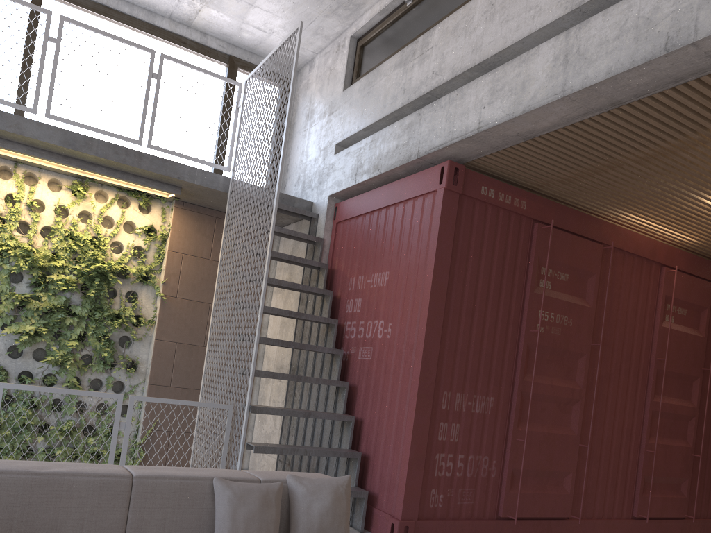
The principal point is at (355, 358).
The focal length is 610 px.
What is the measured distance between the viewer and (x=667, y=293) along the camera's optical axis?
20.9ft

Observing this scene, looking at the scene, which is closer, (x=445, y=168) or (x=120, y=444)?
(x=445, y=168)

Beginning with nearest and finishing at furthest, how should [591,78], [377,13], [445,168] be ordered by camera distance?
1. [591,78]
2. [445,168]
3. [377,13]

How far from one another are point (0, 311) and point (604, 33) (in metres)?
5.76

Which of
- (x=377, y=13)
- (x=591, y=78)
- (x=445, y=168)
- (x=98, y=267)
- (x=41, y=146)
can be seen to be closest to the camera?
(x=591, y=78)

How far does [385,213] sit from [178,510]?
3.64 m

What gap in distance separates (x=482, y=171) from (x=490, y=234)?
0.54 m

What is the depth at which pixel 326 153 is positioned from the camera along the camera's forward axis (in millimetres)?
6644

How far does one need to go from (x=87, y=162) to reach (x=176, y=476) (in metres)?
4.23

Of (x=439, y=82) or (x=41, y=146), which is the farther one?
(x=41, y=146)

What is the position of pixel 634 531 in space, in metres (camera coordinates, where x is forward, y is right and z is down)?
(6.27, 2.88, 1.78)

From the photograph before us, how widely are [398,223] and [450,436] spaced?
193cm

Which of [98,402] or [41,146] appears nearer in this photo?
[41,146]

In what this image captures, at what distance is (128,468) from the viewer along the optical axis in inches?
114

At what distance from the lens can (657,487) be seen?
6.45 metres

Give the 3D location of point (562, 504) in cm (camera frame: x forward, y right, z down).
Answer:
(567, 192, 137)

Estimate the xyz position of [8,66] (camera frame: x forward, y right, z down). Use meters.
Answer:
(6.14, -3.50, -2.94)

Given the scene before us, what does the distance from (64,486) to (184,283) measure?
457cm

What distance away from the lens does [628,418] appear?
6.18 meters

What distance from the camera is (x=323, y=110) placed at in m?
6.86

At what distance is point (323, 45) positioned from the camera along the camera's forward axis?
701 cm

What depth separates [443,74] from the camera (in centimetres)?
491

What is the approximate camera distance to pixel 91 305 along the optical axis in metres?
6.54
